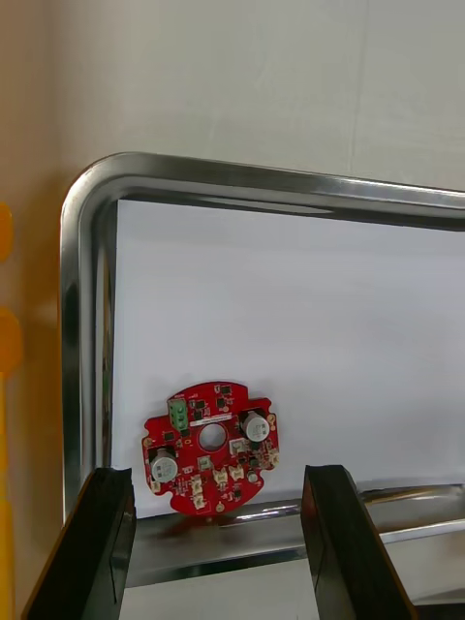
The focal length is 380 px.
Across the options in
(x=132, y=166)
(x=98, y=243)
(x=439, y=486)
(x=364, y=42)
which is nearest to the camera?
(x=132, y=166)

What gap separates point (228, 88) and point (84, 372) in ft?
0.596

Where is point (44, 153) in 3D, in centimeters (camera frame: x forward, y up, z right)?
(20.5, 8.0, -9.7)

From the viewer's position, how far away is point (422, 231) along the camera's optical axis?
268mm

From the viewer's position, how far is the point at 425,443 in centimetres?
31.0

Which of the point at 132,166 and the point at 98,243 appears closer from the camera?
the point at 132,166

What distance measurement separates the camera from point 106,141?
0.211 metres

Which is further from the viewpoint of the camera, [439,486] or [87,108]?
[439,486]

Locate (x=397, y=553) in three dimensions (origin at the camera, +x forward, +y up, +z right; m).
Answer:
(0.334, -0.225, 0.155)

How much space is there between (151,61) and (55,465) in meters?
0.247

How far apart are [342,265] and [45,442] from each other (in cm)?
22.3

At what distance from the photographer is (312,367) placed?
0.269 meters

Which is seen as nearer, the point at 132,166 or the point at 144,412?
the point at 132,166

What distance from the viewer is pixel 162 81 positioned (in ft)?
0.694

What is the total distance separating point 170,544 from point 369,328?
0.201 meters

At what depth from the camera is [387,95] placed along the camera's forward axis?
24.6 cm

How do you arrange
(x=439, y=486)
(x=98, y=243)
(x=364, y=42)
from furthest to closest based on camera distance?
(x=439, y=486), (x=364, y=42), (x=98, y=243)

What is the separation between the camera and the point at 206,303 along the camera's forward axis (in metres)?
0.240

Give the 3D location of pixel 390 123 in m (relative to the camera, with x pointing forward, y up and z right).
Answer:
(0.250, 0.117, 0.111)

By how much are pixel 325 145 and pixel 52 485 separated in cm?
27.8

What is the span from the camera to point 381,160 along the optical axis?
0.253 meters

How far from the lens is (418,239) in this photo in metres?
0.268

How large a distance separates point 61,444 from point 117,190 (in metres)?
0.143
